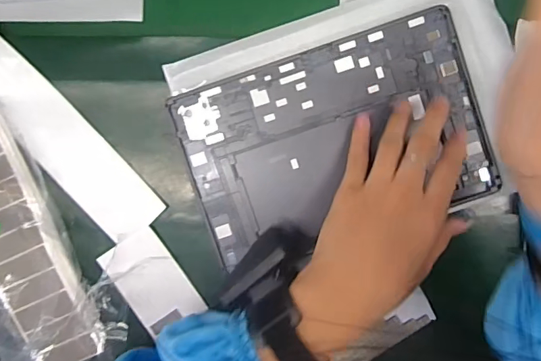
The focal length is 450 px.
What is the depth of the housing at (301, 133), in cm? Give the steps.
Edges: (194, 187), (476, 97)
Real size ≈ 25.7 cm
Size in pixels = √((476 - 194)² + (187 - 97)²) = 296 px
Distance from the camera = focal length × real size / size in pixels = 450 × 25.7 / 296 = 39.1 cm
